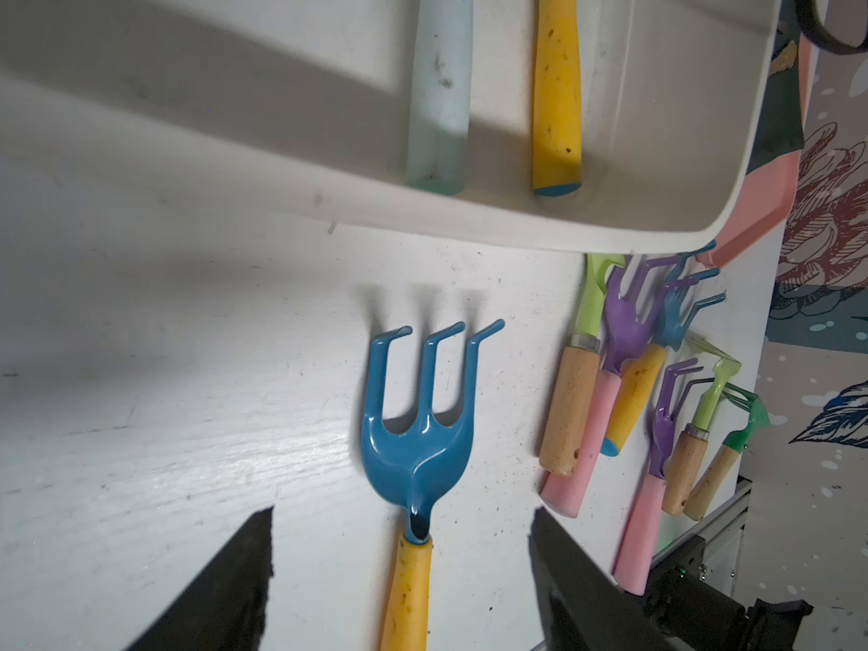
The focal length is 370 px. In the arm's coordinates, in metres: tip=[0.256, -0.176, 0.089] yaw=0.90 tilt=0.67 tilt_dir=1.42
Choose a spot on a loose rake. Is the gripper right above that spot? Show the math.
Loose rake: pixel (416, 429)
Going straight down, the gripper lands at: (299, 419)
Gap right in the picture ≈ 0.057 m
Gap up in the picture ≈ -0.017 m
Picture right, in the arm's axes = (cos(yaw), sin(yaw)) = (cos(0.90), sin(0.90)) = (0.622, 0.783)
Picture up, in the arm's axes = (-sin(yaw), cos(yaw)) = (-0.783, 0.622)
Move = gap right × picture right + gap up × picture up = 0.057 × (0.622, 0.783) + (-0.017) × (-0.783, 0.622) = (0.049, 0.034) m
Goal = tip + move = (0.256, -0.176) + (0.049, 0.034) = (0.305, -0.142) m
Length of the move = √(0.049² + 0.034²) = 0.060 m
Lined up (within 0.02 m)? 0.060 ≥ 0.02, so no
